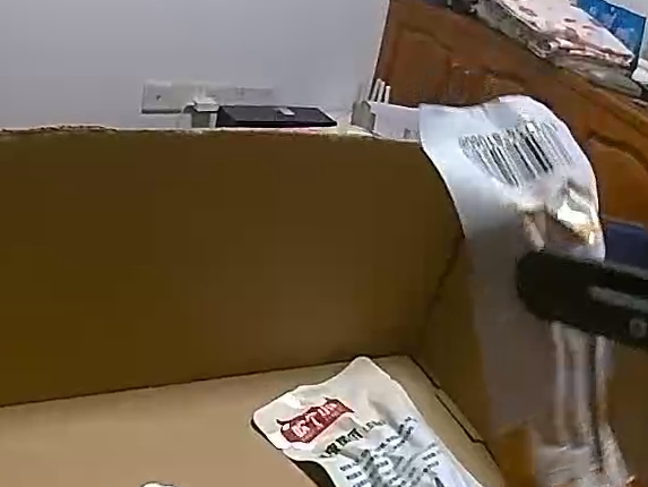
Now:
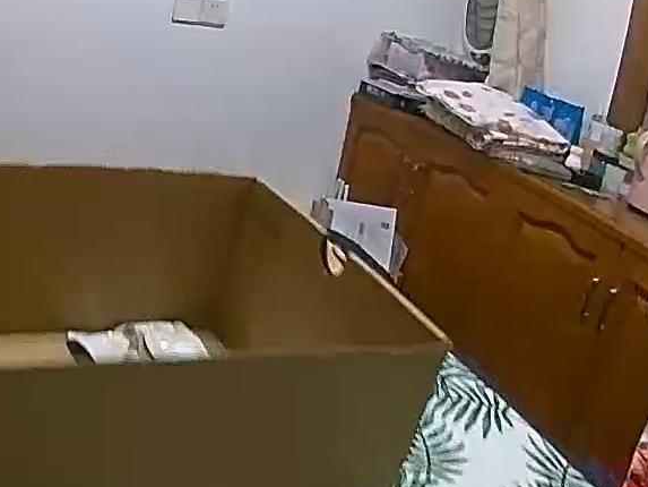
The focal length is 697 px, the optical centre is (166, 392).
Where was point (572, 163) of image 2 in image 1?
[640, 78]
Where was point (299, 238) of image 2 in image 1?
hidden
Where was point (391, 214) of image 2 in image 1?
hidden
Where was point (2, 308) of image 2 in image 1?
[127, 355]
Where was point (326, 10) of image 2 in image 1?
out of view
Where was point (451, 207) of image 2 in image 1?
hidden
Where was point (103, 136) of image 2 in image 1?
[122, 37]
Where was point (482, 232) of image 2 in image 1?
hidden
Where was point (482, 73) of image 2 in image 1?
out of view
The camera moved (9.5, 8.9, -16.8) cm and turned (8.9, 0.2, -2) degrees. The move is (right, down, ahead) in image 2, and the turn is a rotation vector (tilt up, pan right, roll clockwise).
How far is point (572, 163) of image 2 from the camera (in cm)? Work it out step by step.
Same point in image 1: (640, 78)
Lens distortion: too large to triangulate
Depth by eye ≈ 155.3 cm
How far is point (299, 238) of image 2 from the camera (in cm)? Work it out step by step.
Same point in image 1: hidden, so can't triangulate
Depth by eye ≈ 42.1 cm
